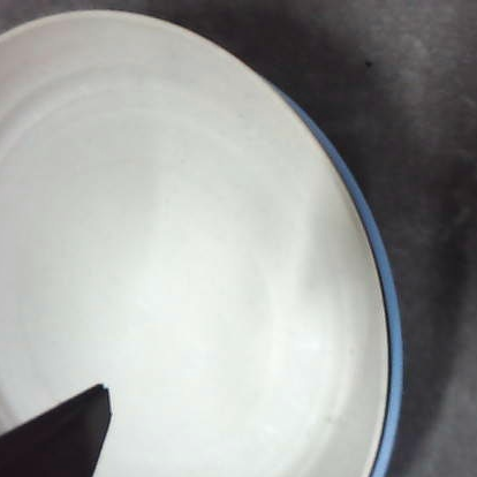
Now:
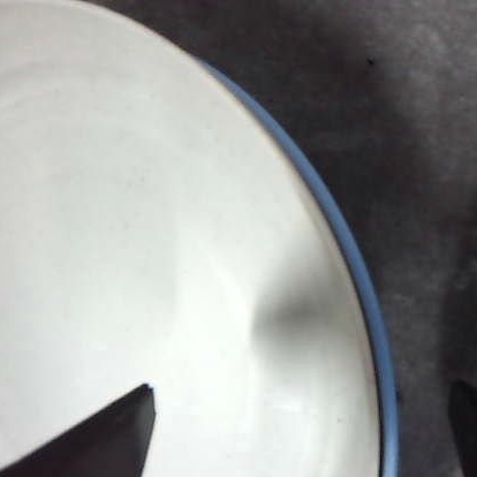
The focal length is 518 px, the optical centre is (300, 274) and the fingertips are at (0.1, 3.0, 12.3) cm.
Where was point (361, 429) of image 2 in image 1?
[372, 356]
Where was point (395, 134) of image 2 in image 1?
[389, 119]
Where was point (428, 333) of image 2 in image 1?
[420, 278]
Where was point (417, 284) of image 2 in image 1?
[411, 238]
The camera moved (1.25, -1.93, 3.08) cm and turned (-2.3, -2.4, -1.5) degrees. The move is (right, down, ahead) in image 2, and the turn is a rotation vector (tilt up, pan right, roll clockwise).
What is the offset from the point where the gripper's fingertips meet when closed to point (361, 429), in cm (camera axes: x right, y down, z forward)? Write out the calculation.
In image 1: (372, 356)
Lens distortion: small
Corrected for the turn = (372, 356) rotated by (2.3, 2.4, 1.5) degrees = (392, 337)
Disparity in y = 337 - 429 = -92 px
Pixels from centre = 337 - 274 = 63 px
Depth = (focal length × move down - pixels from centre × move ahead) / disparity = (518 × (-1.93) - 63 × 3.08) / (-92) = (-999.74 - 194.04) / (-92) = -1193.78 / (-92) = 13.0 cm
Right of the camera = (x - centre x) × depth / focal length = (361 - 300) × 13.0 / 518 = 1.5 cm
Down from the camera = (y - centre y) × depth / focal length = (429 - 274) × 13.0 / 518 = 3.9 cm
Offset = (right, down, depth) - fingertips = (1.5, 3.9, 13.0) - (0.1, 3.0, 12.3) = (1.4, 0.9, 0.7) cm
Between the fingers? maybe
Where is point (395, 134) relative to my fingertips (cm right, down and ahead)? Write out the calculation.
In image 1: (389, 119)
Lens distortion: small
Corrected for the turn = (389, 119) rotated by (2.3, 2.4, 1.5) degrees = (417, 97)
Disparity in y = 97 - 134 = -37 px
Pixels from centre = 97 - 274 = -177 px
Depth = (focal length × move down - pixels from centre × move ahead) / disparity = (518 × (-1.93) - (-177) × 3.08) / (-37) = (-999.74 - (-545.16)) / (-37) = -454.58 / (-37) = 12.3 cm
Right of the camera = (x - centre x) × depth / focal length = (395 - 300) × 12.3 / 518 = 2.3 cm
Down from the camera = (y - centre y) × depth / focal length = (134 - 274) × 12.3 / 518 = -3.3 cm
Offset = (right, down, depth) - fingertips = (2.3, -3.3, 12.3) - (0.1, 3.0, 12.3) = (2.2, -6.3, 0.0) cm
Between the fingers? no
